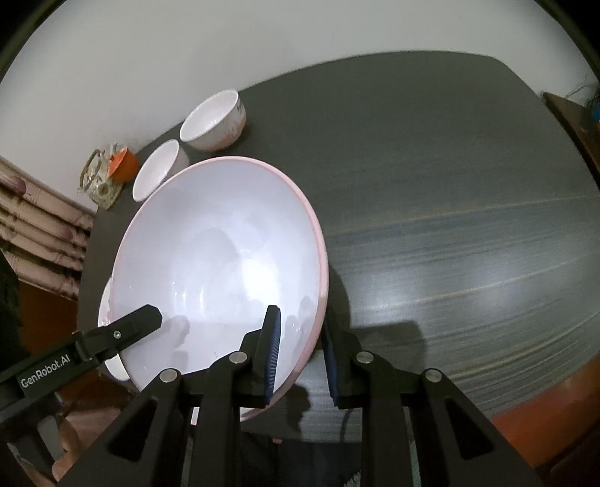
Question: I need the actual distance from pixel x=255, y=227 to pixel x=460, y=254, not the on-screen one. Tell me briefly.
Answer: Straight line: 17.8 cm.

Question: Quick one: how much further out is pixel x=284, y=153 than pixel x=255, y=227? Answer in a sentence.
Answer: Depth difference is 12.8 cm.

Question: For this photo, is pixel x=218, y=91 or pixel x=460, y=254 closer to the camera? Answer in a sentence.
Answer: Pretty sure it's pixel x=460, y=254.

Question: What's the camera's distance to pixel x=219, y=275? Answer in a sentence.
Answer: The camera is 17.2 cm from pixel x=219, y=275.

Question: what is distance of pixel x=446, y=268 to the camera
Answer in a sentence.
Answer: It's 17.5 cm away.

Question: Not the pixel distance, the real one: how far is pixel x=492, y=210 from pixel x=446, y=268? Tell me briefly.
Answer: About 8.7 cm.

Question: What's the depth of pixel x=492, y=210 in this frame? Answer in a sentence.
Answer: It's roughly 17.1 cm from the lens.

